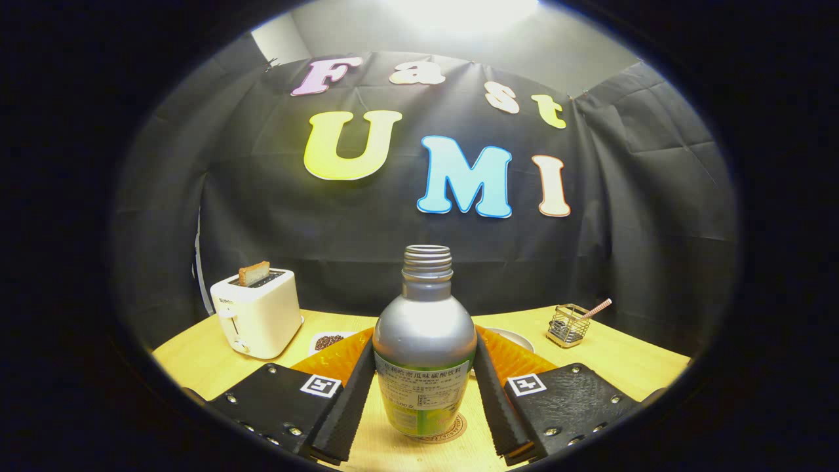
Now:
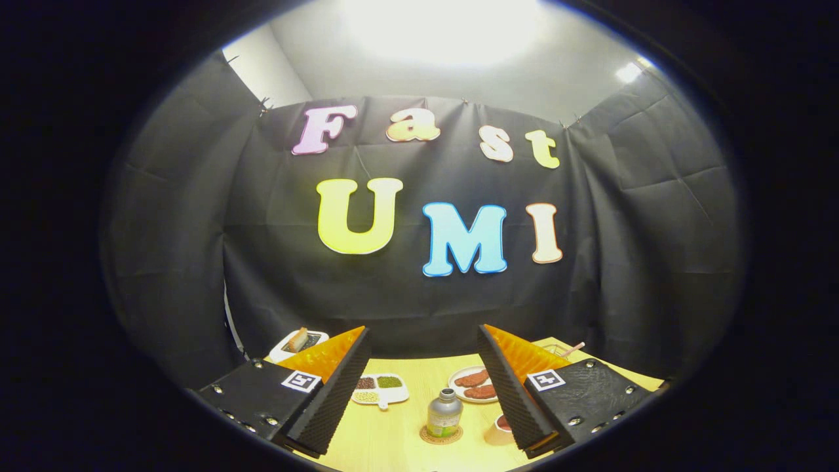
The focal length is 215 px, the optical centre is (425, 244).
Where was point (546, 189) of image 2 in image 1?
[553, 146]
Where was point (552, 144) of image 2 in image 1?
[558, 108]
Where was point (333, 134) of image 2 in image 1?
[335, 78]
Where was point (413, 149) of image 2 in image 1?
[415, 90]
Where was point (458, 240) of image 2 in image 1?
[459, 175]
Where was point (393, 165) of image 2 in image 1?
[393, 102]
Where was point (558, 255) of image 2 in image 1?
[566, 211]
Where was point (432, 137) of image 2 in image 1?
[436, 82]
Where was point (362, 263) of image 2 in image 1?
[347, 194]
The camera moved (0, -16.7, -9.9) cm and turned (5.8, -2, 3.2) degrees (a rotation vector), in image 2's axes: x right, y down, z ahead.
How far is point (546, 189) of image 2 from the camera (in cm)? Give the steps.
Same point in image 1: (553, 146)
Lens distortion: too large to triangulate
Estimated depth ≈ 87.0 cm
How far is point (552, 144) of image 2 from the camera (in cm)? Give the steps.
Same point in image 1: (558, 108)
Lens distortion: too large to triangulate
Estimated depth ≈ 92.5 cm
